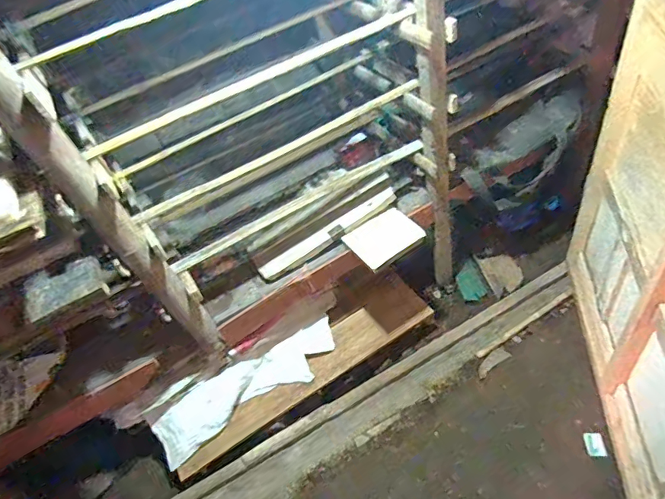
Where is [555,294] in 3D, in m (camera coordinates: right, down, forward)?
(0.832, 0.167, 1.724)

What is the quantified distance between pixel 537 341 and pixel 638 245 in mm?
542

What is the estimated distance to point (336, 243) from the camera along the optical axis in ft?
4.761

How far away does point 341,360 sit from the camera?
5.227 feet

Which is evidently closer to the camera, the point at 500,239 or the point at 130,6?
the point at 130,6

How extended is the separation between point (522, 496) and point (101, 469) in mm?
1240

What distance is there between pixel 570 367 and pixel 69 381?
5.031 ft

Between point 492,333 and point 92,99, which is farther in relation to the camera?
point 492,333

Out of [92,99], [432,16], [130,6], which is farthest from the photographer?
[92,99]

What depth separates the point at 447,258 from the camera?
1.764 m

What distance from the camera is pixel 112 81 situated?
147.0 cm

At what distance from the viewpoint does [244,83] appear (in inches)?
64.76

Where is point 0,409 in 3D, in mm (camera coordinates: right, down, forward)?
(-864, 415, 1202)

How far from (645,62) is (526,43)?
0.602 m

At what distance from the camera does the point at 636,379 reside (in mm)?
1207

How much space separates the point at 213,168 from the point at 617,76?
4.370 ft

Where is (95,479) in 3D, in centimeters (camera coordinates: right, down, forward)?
(-71.1, 69.0, 138.4)

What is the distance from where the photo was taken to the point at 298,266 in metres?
1.430

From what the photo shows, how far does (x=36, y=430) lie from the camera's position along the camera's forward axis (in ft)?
4.204

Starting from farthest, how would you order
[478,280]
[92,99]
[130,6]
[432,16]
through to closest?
[478,280], [92,99], [130,6], [432,16]

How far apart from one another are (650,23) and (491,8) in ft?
2.140

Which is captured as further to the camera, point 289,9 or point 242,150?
point 242,150

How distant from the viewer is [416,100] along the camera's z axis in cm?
122.3
